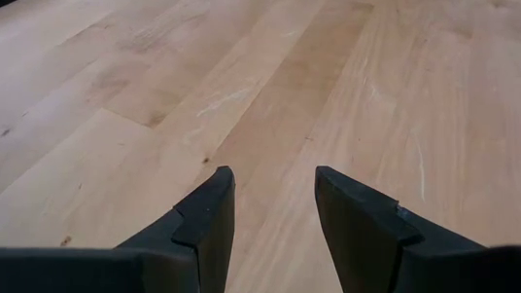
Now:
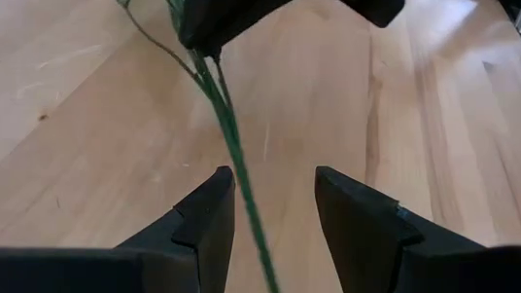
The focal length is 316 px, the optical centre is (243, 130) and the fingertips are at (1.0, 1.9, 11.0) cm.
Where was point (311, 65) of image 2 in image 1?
[460, 91]
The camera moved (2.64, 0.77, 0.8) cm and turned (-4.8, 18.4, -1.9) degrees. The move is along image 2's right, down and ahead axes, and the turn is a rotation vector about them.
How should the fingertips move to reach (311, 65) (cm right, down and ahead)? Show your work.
In image 1: (460, 91)
Lens distortion: small, but the point shifts too little to triangulate reliably
Depth ≈ 26.8 cm
Right of the camera = (x − centre x) × depth ÷ focal length = (311 − 243) × 26.8 ÷ 316 = 5.8 cm
Down from the camera = (y − centre y) × depth ÷ focal length = (65 − 130) × 26.8 ÷ 316 = -5.5 cm
From the fingertips = (right, down, depth) − fingertips = (5.8, -5.5, 26.8) − (1.0, 1.9, 11.0) = (4.8, -7.4, 15.8) cm
Would the fingertips close on that exact spot? no
